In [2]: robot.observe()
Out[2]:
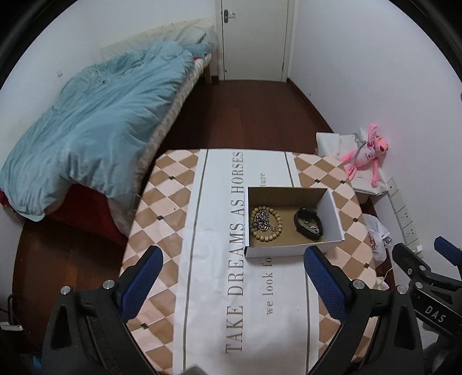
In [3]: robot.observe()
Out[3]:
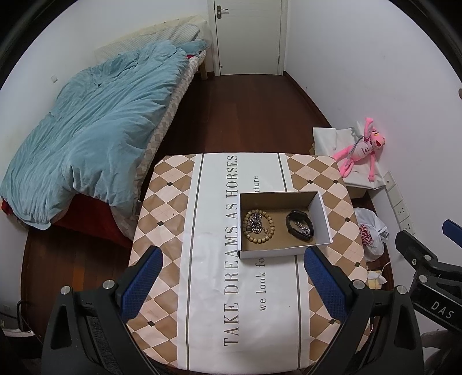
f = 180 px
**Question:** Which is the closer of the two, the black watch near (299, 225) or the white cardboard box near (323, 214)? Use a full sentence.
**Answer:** Weighing the black watch near (299, 225) against the white cardboard box near (323, 214) for camera distance, the nearer is the white cardboard box.

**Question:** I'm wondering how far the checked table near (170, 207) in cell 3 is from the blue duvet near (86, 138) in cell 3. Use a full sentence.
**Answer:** A straight line from the blue duvet near (86, 138) in cell 3 to the checked table near (170, 207) in cell 3 would be 33.7 centimeters long.

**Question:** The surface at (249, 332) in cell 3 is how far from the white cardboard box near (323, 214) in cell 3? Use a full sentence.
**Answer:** A straight line from the white cardboard box near (323, 214) in cell 3 to the surface at (249, 332) in cell 3 would be 27.8 centimeters long.

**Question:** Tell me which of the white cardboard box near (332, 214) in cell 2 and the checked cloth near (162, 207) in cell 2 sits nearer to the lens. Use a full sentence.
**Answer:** Of the white cardboard box near (332, 214) in cell 2 and the checked cloth near (162, 207) in cell 2, nearest the camera position is the white cardboard box.

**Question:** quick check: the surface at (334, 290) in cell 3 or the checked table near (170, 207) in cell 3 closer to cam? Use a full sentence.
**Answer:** Between the surface at (334, 290) in cell 3 and the checked table near (170, 207) in cell 3, the one that comes first in depth is the surface at (334, 290) in cell 3.

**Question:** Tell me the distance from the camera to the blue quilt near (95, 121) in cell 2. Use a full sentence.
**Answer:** Measured from the camera, the blue quilt near (95, 121) in cell 2 is 36.0 centimeters away.

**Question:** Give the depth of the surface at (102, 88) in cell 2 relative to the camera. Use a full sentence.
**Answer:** The camera depth at the surface at (102, 88) in cell 2 is 83.6 centimeters.

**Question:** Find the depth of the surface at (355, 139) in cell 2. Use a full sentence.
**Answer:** The surface at (355, 139) in cell 2 appears at a camera distance of 86.2 centimeters.

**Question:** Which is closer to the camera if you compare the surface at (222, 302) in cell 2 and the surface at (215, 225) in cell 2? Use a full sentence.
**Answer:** When the surface at (222, 302) in cell 2 and the surface at (215, 225) in cell 2 are compared by distance to the camera, the closer is the surface at (222, 302) in cell 2.

